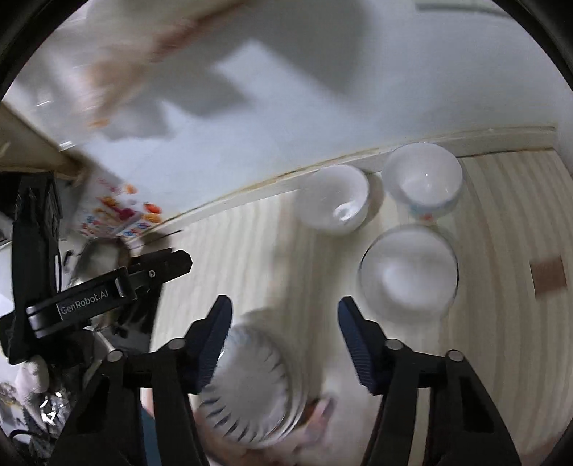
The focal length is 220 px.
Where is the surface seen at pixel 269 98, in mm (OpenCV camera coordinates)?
(-23, -187, 270)

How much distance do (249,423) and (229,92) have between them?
0.476m

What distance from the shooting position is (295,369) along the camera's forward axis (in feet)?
0.821

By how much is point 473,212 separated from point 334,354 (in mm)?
285

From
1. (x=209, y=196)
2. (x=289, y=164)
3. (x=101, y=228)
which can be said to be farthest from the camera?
(x=101, y=228)

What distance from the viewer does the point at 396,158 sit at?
0.305m

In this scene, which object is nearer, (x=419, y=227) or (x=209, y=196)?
(x=419, y=227)

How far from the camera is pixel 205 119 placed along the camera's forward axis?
30.5 centimetres

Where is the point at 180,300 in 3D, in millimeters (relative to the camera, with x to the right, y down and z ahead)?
(-263, 164, 488)

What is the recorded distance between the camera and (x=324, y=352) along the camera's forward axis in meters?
0.274

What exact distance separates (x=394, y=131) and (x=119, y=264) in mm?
687

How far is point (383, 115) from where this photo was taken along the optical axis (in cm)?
26.9

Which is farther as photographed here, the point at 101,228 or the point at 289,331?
the point at 101,228

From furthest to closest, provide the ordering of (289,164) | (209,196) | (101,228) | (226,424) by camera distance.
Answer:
(101,228)
(209,196)
(289,164)
(226,424)

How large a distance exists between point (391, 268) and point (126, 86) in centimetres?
48.5

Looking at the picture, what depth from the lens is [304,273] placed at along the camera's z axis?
0.348 meters

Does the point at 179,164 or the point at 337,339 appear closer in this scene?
the point at 337,339

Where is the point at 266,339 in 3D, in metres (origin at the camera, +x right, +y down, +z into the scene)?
(-0.027, 0.148, 0.284)

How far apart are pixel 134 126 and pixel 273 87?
0.855ft

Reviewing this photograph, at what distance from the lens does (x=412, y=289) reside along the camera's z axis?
0.820 ft

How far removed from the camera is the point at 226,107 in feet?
0.934

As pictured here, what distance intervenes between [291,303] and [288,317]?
0.022m

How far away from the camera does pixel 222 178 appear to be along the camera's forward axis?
1.440ft
